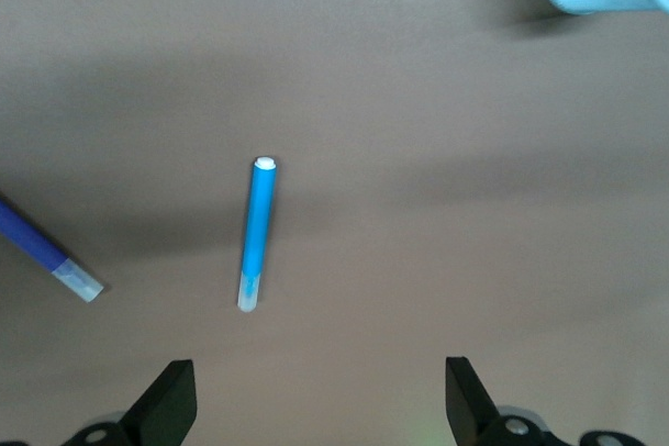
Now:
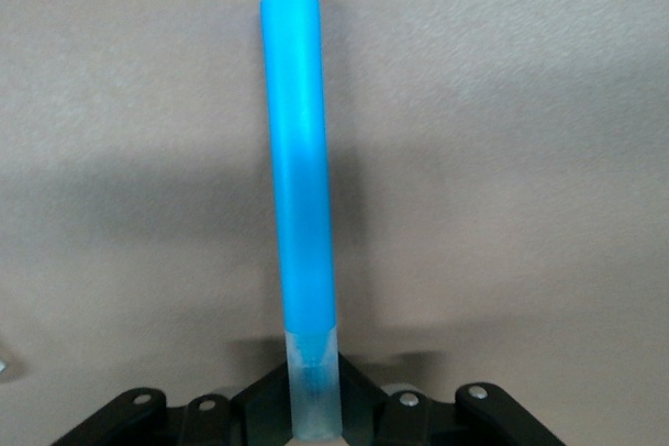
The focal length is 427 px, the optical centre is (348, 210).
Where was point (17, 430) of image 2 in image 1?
[109, 312]
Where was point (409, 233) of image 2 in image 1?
[290, 229]
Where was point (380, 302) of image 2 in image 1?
[278, 255]
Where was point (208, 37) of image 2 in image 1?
[209, 154]
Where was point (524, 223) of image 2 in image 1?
[335, 225]
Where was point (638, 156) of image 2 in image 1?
[377, 202]
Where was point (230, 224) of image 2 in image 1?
[216, 225]
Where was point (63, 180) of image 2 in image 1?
[140, 206]
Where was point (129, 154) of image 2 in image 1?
[172, 197]
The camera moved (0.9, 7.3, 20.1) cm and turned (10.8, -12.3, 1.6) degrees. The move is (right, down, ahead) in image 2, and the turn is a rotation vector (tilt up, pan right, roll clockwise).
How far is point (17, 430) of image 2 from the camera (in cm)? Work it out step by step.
Same point in image 1: (109, 312)
Lens distortion: small
Corrected for the turn = (109, 312) rotated by (-10.8, 12.3, -1.6) degrees = (211, 394)
Shift in x = 211 - 17 = 194 px
Pixels from centre = 211 - 348 = -137 px
Depth = (focal length × move right - pixels from centre × move ahead) / shift = (427 × 0.9 - (-137) × 20.1) / 194 = (384.3 - (-2753.7)) / 194 = 3138 / 194 = 16.2 cm
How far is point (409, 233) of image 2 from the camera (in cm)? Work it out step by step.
Same point in image 1: (290, 229)
Lens distortion: small
Corrected for the turn = (290, 229) rotated by (-10.8, 12.3, -1.6) degrees = (384, 312)
Shift in y = 312 - 233 = 79 px
Pixels from centre = 312 - 210 = 102 px
Depth = (focal length × move down - pixels from centre × move ahead) / shift = (427 × 7.3 - 102 × 20.1) / 79 = (3117.1 - 2050.2) / 79 = 1066.9 / 79 = 13.5 cm
